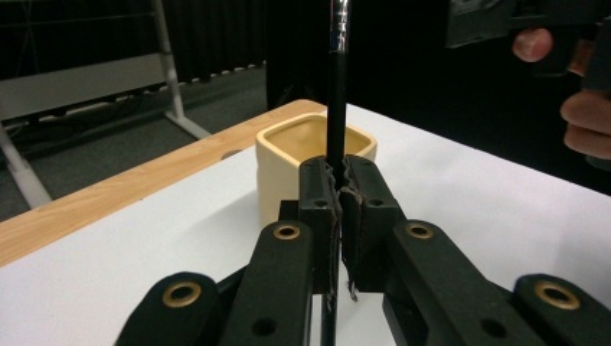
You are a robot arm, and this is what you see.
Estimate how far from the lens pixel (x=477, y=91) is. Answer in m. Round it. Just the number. 0.85
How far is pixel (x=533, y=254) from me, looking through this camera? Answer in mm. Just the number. 316
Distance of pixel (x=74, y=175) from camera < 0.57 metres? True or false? false
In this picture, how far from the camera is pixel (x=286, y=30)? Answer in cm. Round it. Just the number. 134
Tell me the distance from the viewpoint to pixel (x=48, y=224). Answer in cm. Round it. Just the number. 34
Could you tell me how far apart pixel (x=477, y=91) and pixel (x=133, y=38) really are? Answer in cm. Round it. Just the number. 184
